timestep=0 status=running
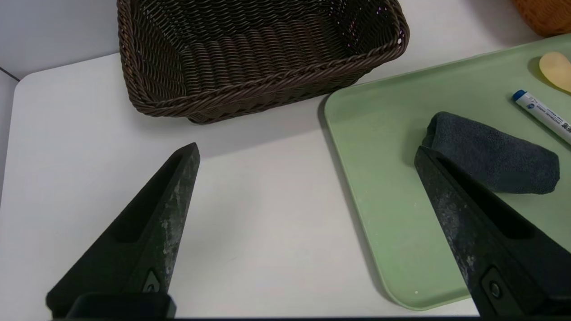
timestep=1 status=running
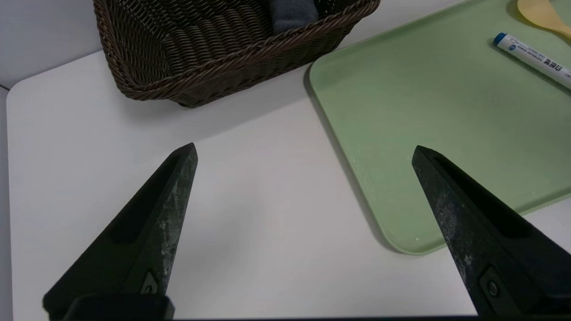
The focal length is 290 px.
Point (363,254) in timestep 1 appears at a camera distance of 12.2 inches.
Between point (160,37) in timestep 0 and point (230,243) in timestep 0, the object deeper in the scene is point (160,37) in timestep 0.
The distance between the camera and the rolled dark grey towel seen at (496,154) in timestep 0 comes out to 11.8 inches.
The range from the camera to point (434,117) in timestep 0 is 13.5 inches.
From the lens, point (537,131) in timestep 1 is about 13.0 inches away.
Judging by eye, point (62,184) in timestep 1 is 14.9 inches from the camera.
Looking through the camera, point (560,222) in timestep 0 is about 12.3 inches away.
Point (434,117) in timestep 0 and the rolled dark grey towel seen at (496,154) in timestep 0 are 3.0 inches apart.
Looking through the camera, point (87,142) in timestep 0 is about 15.4 inches away.
